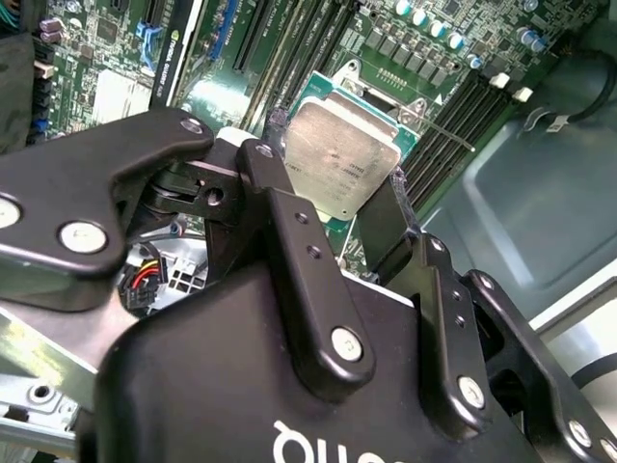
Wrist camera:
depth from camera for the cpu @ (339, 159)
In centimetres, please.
From where the picture was taken, the cpu @ (339, 159) is about 14.5 centimetres away.

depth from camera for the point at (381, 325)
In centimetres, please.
From where the picture was taken, the point at (381, 325) is about 8.7 centimetres away.

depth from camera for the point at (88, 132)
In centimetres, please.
From where the picture was taken, the point at (88, 132) is about 8.1 centimetres away.

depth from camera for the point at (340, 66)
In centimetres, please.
From where the picture was taken, the point at (340, 66) is about 25.7 centimetres away.

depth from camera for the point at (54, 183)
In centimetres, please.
From where the picture was taken, the point at (54, 183) is about 6.6 centimetres away.

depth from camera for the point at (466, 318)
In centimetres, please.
From where the picture was taken, the point at (466, 318) is about 9.5 centimetres away.

